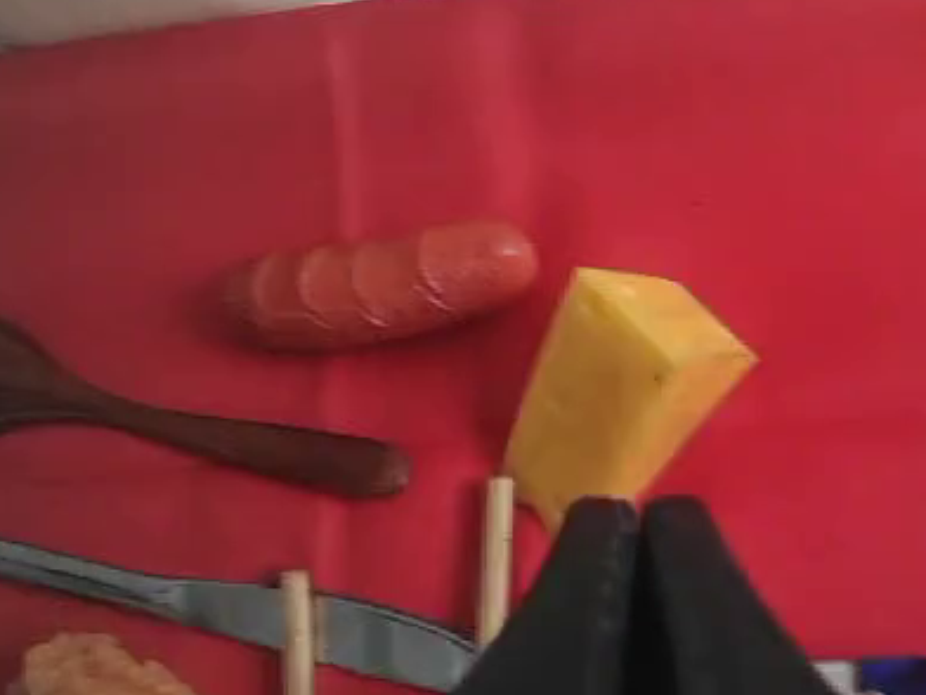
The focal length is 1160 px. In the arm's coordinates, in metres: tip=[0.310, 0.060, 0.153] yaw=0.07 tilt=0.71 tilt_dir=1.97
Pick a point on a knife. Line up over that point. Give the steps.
Knife: at (381, 641)
Spot straight below the gripper: (801, 607)
Error right in the picture ≈ -0.106 m
Error up in the picture ≈ -0.009 m
Picture right, in the arm's axes = (cos(yaw), sin(yaw)) = (cos(0.07), sin(0.07)) = (0.998, 0.070)
Picture up, in the arm's axes = (-sin(yaw), cos(yaw)) = (-0.070, 0.998)
Move = error right * picture right + error up * picture up = -0.106 * (0.998, 0.070) + (-0.009) * (-0.070, 0.998) = (-0.105, -0.016) m
Goal = tip + move = (0.310, 0.060) + (-0.105, -0.016) = (0.205, 0.044) m
Length of the move = sqrt((-0.105)^2 + (-0.016)^2) = 0.106 m
Lined up already (within 0.02 m)? 0.106 >= 0.02, so no
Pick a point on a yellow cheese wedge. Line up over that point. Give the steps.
Yellow cheese wedge: at (638, 362)
Spot straight below the gripper: (801, 607)
Error right in the picture ≈ -0.031 m
Error up in the picture ≈ 0.052 m
Picture right, in the arm's axes = (cos(yaw), sin(yaw)) = (cos(0.07), sin(0.07)) = (0.998, 0.070)
Picture up, in the arm's axes = (-sin(yaw), cos(yaw)) = (-0.070, 0.998)
Move = error right * picture right + error up * picture up = -0.031 * (0.998, 0.070) + 0.052 * (-0.070, 0.998) = (-0.035, 0.050) m
Goal = tip + move = (0.310, 0.060) + (-0.035, 0.050) = (0.275, 0.110) m
Length of the move = sqrt((-0.035)^2 + 0.050^2) = 0.061 m
Lined up already (within 0.02 m)? 0.061 >= 0.02, so no
